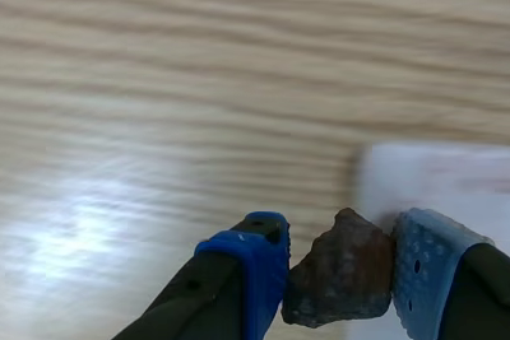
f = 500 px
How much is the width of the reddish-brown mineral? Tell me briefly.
About 25 millimeters across.
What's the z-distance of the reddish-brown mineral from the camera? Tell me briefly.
128 millimeters from the camera.
